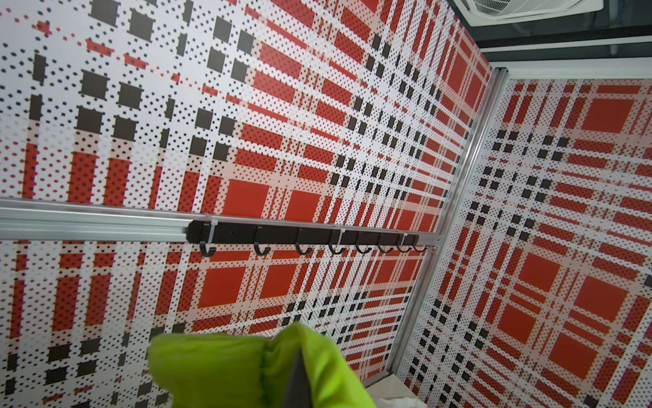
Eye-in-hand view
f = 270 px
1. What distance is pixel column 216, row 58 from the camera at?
approx. 13.0 inches
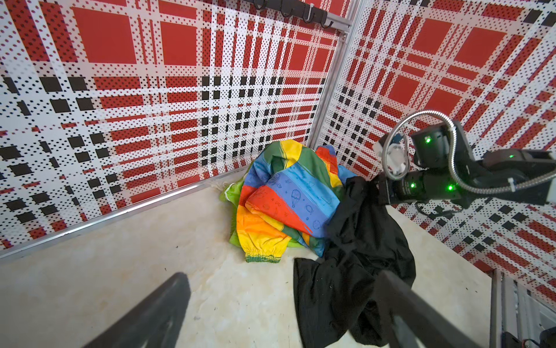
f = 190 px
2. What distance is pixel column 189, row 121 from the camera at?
approx. 19.9 inches
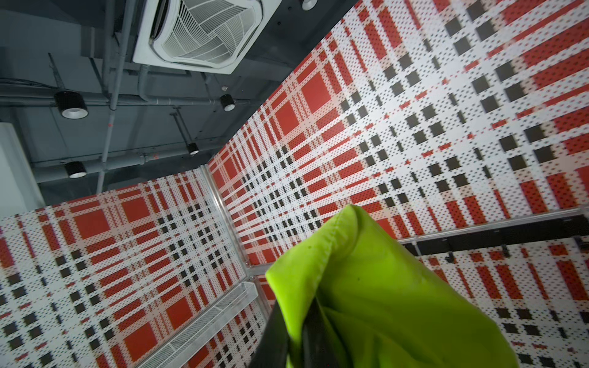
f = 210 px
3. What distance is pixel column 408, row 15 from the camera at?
approx. 14.9 inches
